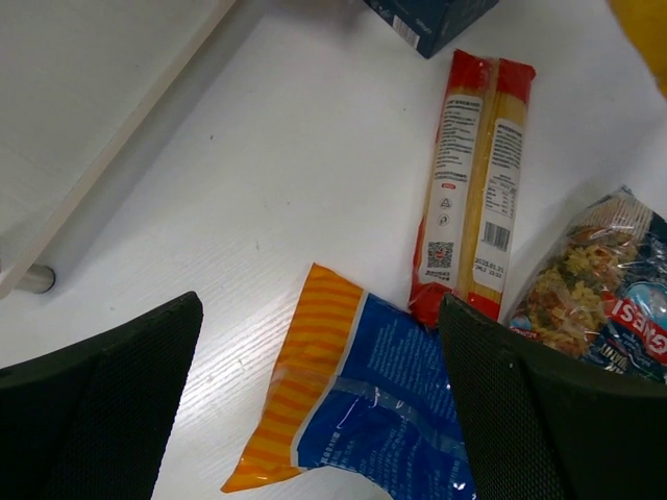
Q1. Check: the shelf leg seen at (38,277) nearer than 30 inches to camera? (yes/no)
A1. Yes.

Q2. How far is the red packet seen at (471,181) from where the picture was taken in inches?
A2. 14.3

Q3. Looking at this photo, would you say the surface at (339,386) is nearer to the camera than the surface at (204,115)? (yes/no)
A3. Yes.

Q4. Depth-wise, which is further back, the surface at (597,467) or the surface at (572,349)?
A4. surface at (572,349)

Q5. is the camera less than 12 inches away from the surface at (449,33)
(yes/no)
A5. No.

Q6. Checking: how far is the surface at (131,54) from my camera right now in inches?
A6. 13.4

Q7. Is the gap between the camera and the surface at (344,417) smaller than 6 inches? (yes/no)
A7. No.

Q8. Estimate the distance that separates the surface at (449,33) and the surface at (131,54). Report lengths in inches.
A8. 11.7

